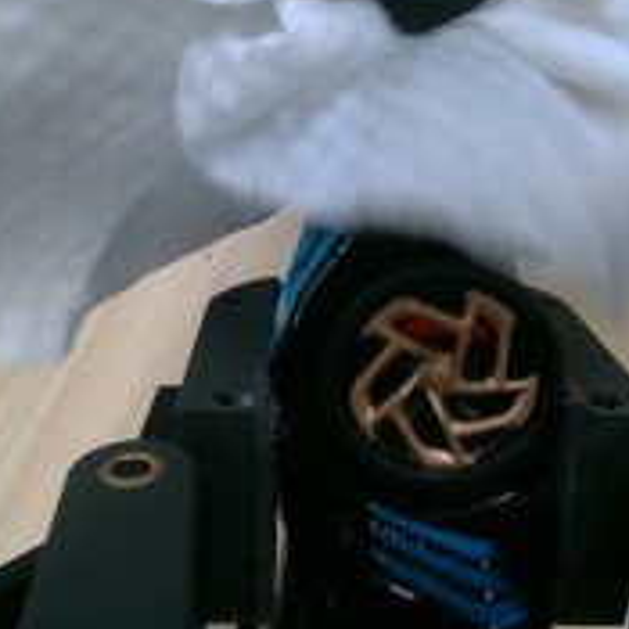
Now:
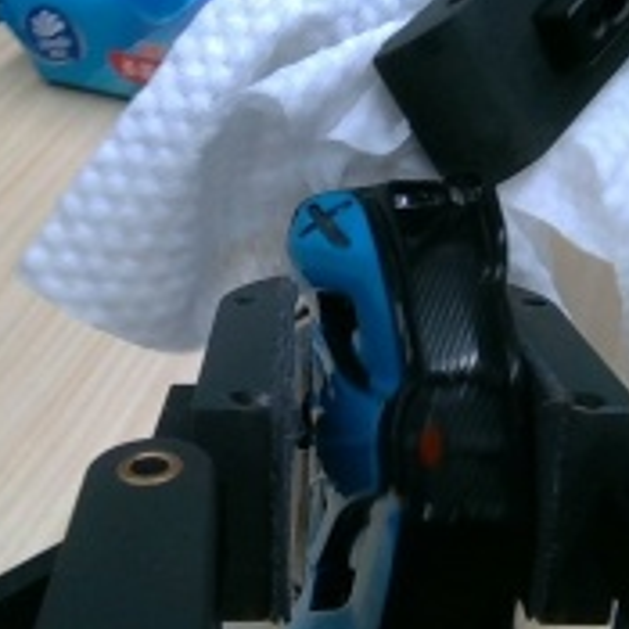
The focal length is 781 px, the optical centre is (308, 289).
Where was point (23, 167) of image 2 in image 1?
out of view
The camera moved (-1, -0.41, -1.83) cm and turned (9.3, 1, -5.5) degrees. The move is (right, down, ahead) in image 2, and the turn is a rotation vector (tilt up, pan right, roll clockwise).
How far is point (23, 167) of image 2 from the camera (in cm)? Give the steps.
In image 1: out of view, so can't triangulate
Depth ≈ 33.9 cm
